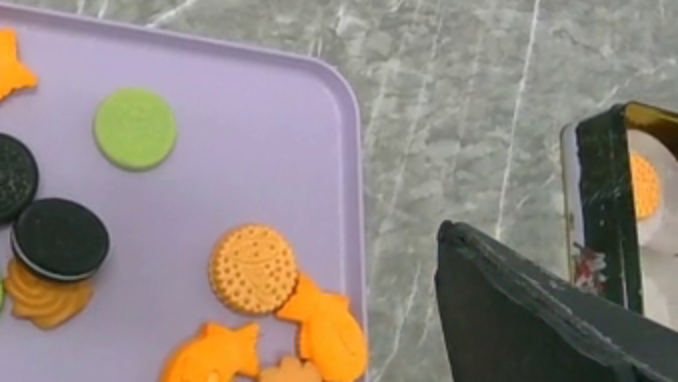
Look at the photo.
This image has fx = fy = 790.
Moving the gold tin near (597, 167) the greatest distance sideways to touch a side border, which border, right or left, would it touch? Left
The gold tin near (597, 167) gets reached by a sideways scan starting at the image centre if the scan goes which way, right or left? Right
